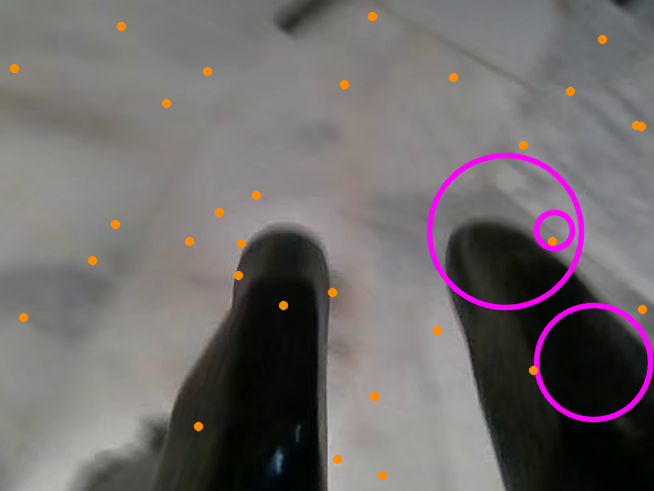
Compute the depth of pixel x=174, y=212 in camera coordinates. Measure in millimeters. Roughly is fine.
roughly 656 mm
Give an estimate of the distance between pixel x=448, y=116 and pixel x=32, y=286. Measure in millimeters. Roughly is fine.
roughly 532 mm
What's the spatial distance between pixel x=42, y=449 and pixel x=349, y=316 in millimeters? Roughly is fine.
roughly 380 mm
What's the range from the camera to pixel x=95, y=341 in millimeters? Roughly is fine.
roughly 641 mm
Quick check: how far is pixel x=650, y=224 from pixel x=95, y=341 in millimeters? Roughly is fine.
roughly 693 mm
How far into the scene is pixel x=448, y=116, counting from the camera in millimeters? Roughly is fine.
roughly 695 mm
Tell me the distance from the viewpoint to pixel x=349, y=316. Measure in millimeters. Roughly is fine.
roughly 671 mm
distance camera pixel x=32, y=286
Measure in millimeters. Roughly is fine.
roughly 638 mm
